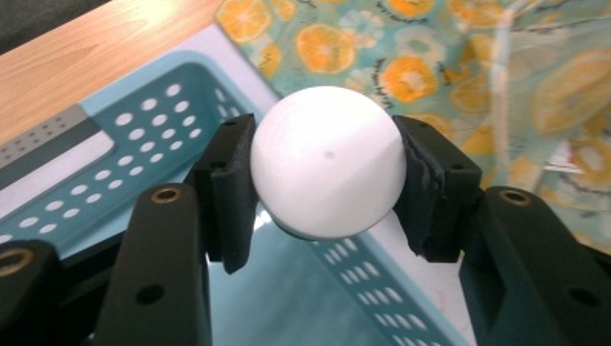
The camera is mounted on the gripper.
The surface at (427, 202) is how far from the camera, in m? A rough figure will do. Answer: 0.08m or so.
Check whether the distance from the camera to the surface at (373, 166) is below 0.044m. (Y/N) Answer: N
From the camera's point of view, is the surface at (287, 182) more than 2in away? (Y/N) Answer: Y
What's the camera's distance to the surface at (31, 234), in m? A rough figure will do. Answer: Close to 0.19m.
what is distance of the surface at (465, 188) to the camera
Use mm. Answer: Around 73mm.
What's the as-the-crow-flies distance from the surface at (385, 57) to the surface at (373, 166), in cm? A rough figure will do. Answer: My estimate is 23cm.
